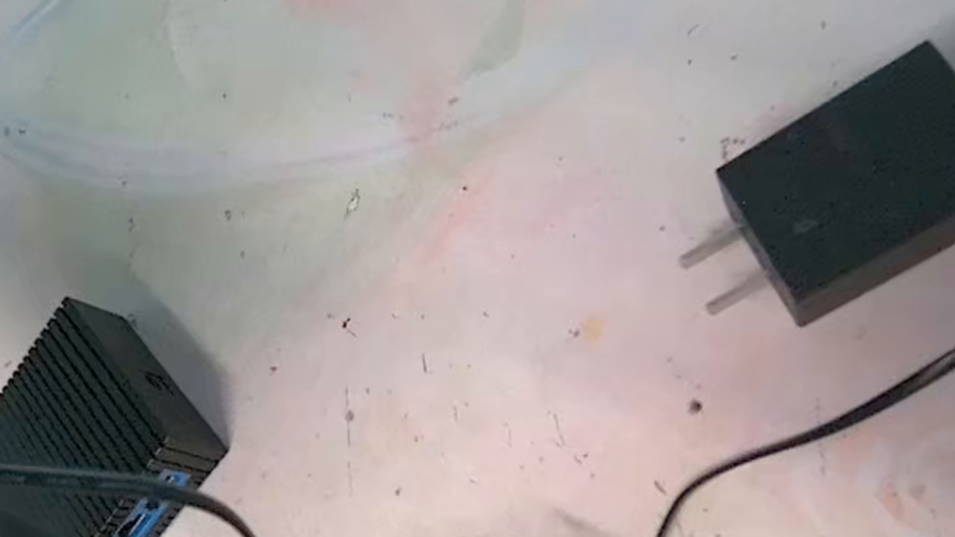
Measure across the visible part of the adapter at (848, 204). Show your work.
Physical size ~ 3.8 cm
Edges: (797, 119), (892, 276)
Apparent size = sqrt((892 - 797)**2 + (276 - 119)**2) = 184 px
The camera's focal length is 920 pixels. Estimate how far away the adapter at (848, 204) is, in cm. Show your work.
Depth = focal length * physical size / apparent size = 920 * 3.8 / 184 = 19.0 cm
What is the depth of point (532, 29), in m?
0.27
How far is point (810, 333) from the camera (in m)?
0.22
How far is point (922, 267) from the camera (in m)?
0.21
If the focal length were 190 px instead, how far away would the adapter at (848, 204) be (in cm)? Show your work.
Depth = focal length * physical size / apparent size = 190 * 3.8 / 184 = 3.9 cm
